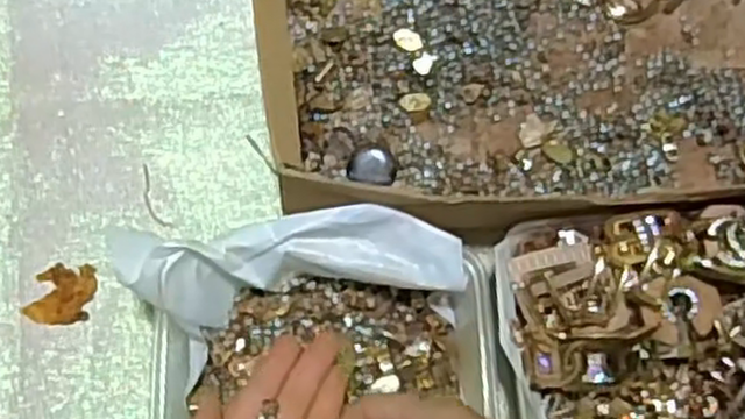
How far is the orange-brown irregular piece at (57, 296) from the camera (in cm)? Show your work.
Endpoints: (22, 306), (89, 306)
Physical span ≈ 3.7 cm
Span in pixels = 89 − 22 = 67 px
Focal length ≈ 890 px
Depth = focal length × physical span ÷ span in pixels = 890 × 3.7 ÷ 67 = 49.1 cm
